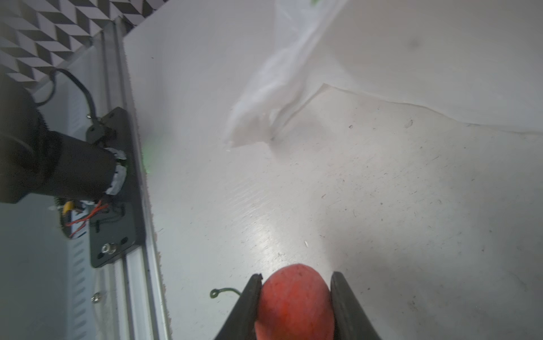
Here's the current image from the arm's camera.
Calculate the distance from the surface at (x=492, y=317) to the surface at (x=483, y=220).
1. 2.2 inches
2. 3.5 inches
1.
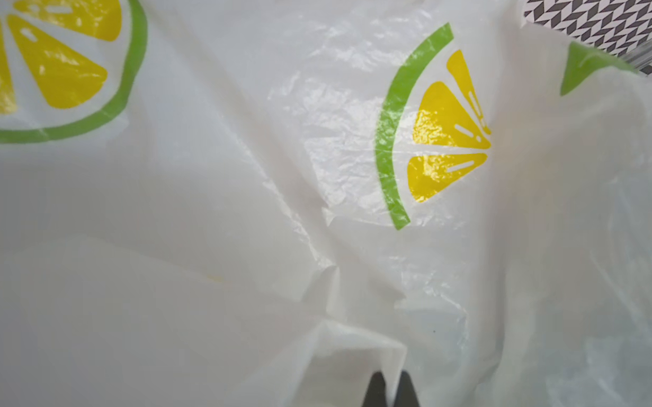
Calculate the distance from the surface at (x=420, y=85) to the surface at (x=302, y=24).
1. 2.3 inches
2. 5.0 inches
1.
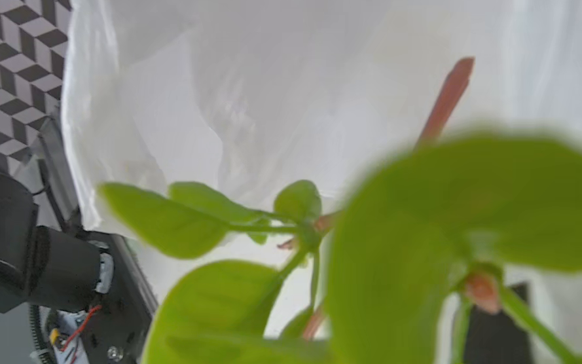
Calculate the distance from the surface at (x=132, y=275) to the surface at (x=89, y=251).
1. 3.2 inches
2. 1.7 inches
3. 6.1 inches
2.
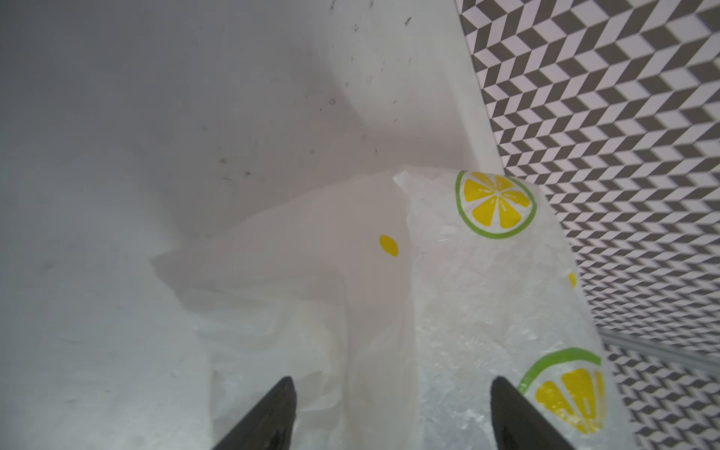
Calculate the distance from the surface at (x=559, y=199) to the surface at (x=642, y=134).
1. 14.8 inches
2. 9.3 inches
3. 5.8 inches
3.
